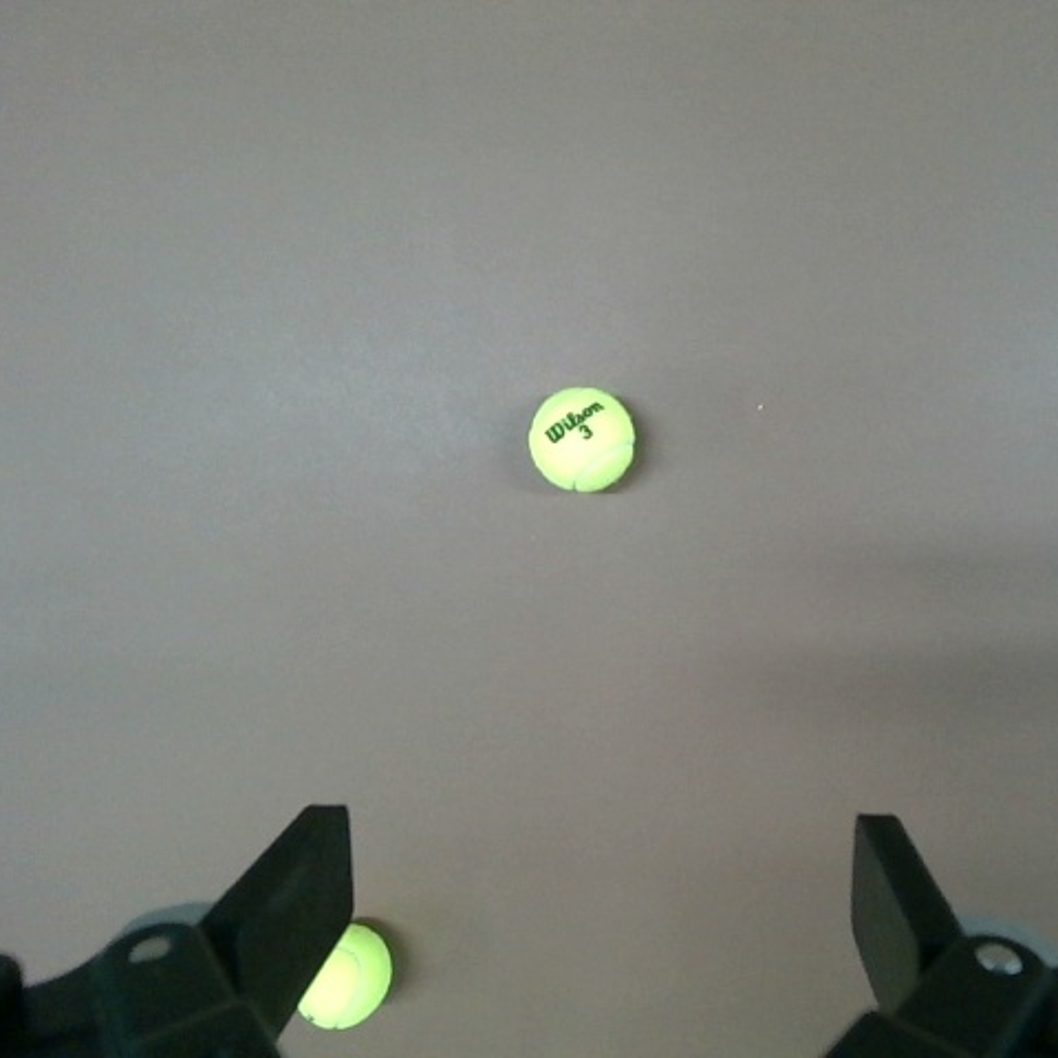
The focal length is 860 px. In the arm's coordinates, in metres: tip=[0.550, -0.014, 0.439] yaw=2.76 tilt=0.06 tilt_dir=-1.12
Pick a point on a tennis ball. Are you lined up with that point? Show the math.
Tennis ball: pixel (585, 430)
Where the gripper would land: (670, 594)
Gap right in the image: about -0.049 m
Gap up in the image: about 0.112 m
Image right, in the arm's axes = (cos(yaw), sin(yaw)) = (cos(2.76), sin(2.76)) = (-0.928, 0.372)
Image up, in the arm's axes = (-sin(yaw), cos(yaw)) = (-0.372, -0.928)
Move = gap right * image right + gap up * image up = -0.049 * (-0.928, 0.372) + 0.112 * (-0.372, -0.928) = (0.004, -0.122) m
Target = tip + move = (0.550, -0.014) + (0.004, -0.122) = (0.554, -0.136) m
Distance to move = sqrt(0.004^2 + (-0.122)^2) = 0.122 m
Lined up (within 0.02 m)? 0.122 >= 0.02, so no
